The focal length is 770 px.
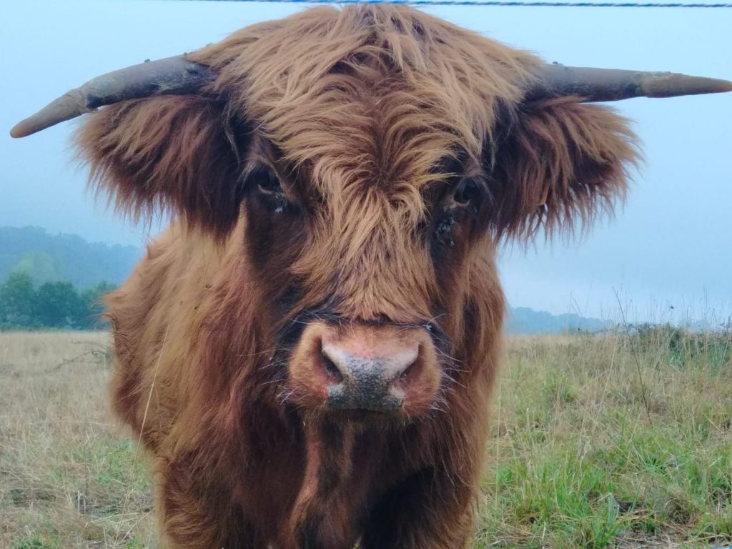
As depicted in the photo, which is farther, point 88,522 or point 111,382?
point 111,382

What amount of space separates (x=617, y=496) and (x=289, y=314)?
2258mm

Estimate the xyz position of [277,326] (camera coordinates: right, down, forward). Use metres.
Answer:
(-0.27, 0.16, 2.36)

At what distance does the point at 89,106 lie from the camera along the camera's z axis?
86.5 inches

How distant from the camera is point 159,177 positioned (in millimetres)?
2570

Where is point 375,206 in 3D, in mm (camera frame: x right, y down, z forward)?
(27, -189, 2125)

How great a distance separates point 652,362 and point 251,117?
454 cm

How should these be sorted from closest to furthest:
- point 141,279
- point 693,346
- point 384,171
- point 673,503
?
point 384,171
point 673,503
point 141,279
point 693,346

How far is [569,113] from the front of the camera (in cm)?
250

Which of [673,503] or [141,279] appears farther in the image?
[141,279]

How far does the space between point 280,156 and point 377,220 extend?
0.41 meters

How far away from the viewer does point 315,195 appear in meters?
2.22

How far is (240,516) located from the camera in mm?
2922

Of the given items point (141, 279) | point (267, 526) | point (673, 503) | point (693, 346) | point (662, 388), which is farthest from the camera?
point (693, 346)

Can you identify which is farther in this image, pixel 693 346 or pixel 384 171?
pixel 693 346

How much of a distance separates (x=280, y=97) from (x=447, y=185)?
58 cm

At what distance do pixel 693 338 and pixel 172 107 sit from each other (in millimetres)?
5391

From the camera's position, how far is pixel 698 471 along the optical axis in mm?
3723

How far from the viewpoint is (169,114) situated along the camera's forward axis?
7.97 feet

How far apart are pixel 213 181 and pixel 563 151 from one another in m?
1.17

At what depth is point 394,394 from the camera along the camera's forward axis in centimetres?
186

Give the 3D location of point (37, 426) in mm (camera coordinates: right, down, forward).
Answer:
(-2360, 1091, 5527)

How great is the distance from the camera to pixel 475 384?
9.36 feet
